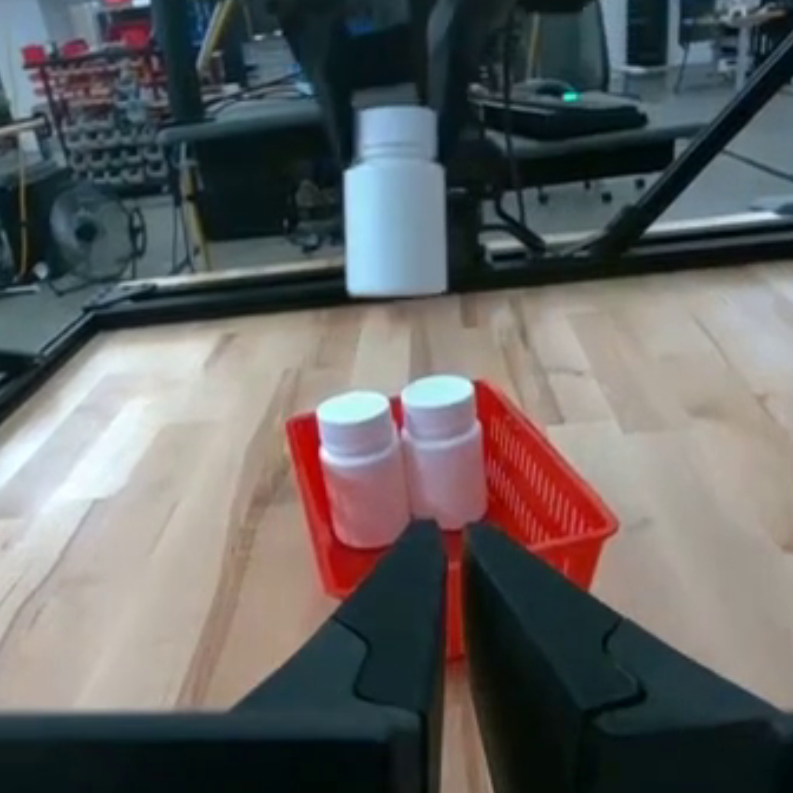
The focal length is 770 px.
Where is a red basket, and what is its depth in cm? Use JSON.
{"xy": [551, 510], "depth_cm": 34.2}
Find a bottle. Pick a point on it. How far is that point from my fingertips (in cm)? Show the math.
Where the fingertips would meet: at (452, 554), depth ≈ 11.0 cm
Bottle: at (440, 426), depth ≈ 37.4 cm
Forward = object depth - fingertip depth = 37.4 - 11.0 = 26.4 cm
Right of the fingertips ≈ 1.8 cm
Down from the fingertips ≈ -1.7 cm
Total distance = √(forward² + right² + down²) = √(26.4² + 1.8² + (-1.7)²) = 26.5 cm
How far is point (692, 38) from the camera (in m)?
3.601
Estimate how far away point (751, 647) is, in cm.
31.8
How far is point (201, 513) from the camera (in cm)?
45.6
